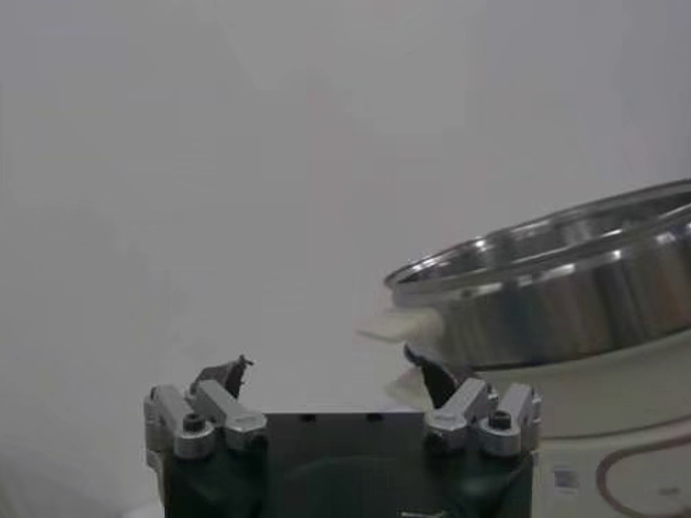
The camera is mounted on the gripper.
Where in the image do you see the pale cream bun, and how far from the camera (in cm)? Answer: I can't find the pale cream bun in this picture.
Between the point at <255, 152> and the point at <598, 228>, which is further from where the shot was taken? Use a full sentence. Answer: Between the point at <598, 228> and the point at <255, 152>, the more distant from the lens is the point at <255, 152>.
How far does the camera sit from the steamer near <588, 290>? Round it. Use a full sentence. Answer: The estimated depth of the steamer near <588, 290> from the camera is 31 cm.
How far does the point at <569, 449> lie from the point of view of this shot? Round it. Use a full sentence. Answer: Along the camera's viewing axis, the point at <569, 449> is 32 cm out.
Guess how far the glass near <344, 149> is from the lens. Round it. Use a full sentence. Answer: I don't see the glass anywhere in the frame.
